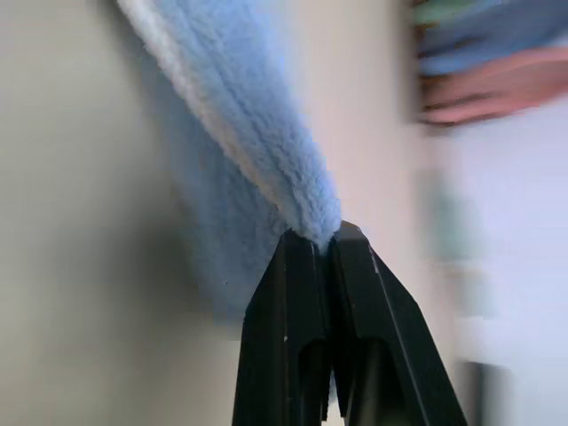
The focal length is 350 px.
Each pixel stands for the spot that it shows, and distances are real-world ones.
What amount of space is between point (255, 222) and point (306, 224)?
0.075 feet

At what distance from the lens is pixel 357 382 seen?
0.203 ft

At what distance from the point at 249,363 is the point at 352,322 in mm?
19

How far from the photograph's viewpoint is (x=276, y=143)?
7.5 cm

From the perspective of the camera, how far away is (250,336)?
0.202 feet

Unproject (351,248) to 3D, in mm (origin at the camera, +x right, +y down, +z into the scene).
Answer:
(15, 7, 72)

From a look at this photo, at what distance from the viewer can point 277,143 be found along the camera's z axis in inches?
2.97

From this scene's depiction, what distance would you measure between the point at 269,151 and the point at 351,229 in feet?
0.081

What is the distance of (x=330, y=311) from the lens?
0.226 ft

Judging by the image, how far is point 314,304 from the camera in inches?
2.50

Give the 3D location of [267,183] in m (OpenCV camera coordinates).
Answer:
(-0.003, -0.006, 0.076)

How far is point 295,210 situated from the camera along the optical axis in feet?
0.250

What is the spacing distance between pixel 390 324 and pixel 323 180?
3.2 cm

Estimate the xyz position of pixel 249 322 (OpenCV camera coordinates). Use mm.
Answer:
(-5, 20, 64)

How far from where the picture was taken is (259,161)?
0.075 metres

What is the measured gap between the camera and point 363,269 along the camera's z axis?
0.069 m
